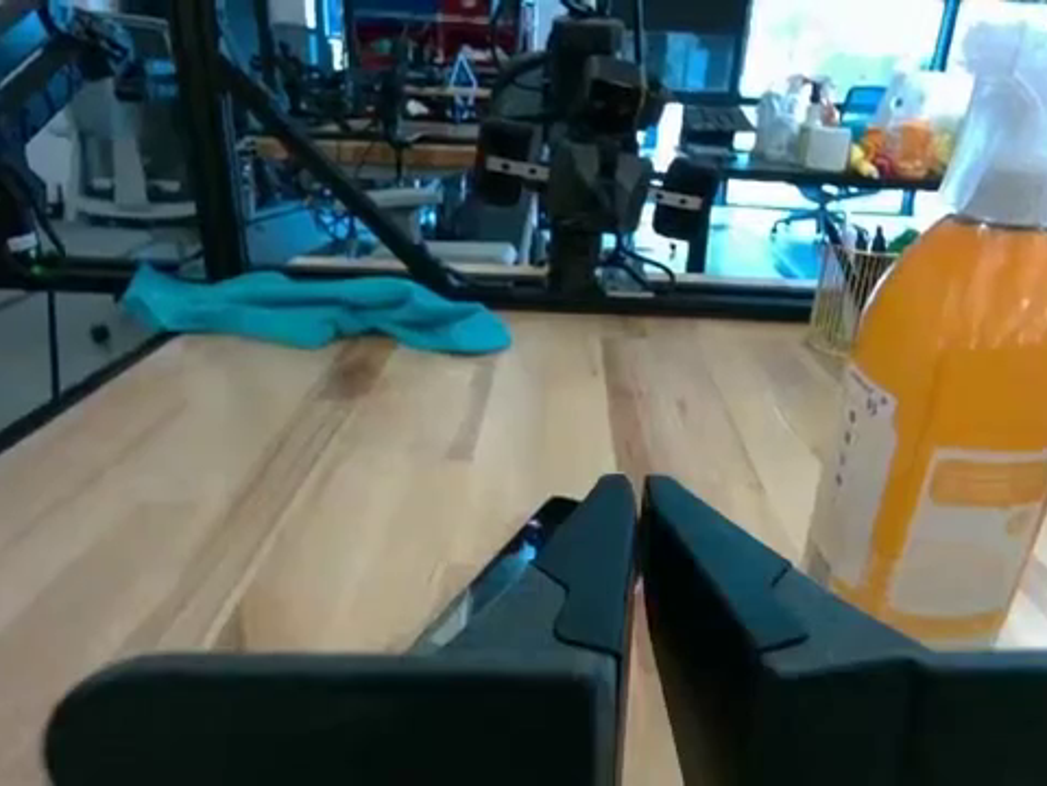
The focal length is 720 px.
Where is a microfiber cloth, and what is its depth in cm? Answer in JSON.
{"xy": [267, 306], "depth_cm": 67.4}
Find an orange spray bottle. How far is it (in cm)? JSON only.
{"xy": [969, 370], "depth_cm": 24.1}
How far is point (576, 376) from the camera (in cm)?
60.1
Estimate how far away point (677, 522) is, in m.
0.088
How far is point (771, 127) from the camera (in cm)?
247.2
